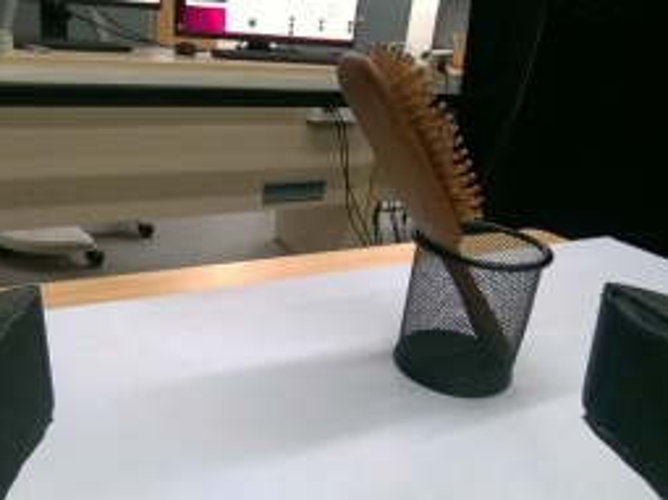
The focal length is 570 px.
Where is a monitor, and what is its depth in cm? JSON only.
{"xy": [268, 3], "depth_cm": 177.1}
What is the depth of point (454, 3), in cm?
451.9
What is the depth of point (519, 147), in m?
1.505
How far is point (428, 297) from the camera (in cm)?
37.3
